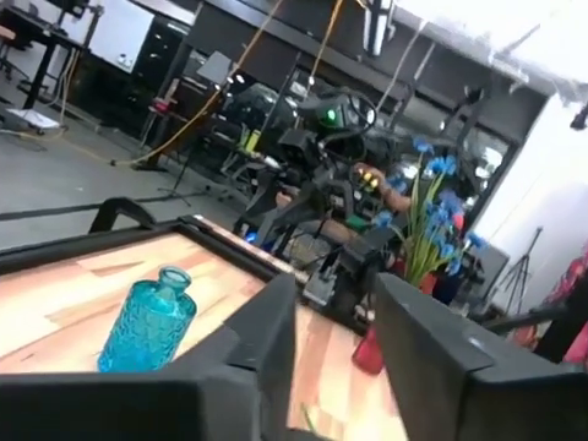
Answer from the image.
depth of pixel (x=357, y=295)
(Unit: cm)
The depth is 75.7 centimetres.
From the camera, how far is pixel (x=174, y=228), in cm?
Around 78.2 centimetres.
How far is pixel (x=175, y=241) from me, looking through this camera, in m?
I'd say 0.743 metres.
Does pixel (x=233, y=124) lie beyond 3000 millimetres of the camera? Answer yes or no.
Yes
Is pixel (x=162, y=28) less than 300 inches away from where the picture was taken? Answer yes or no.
Yes
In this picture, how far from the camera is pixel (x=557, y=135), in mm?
I'd estimate 4100 millimetres.
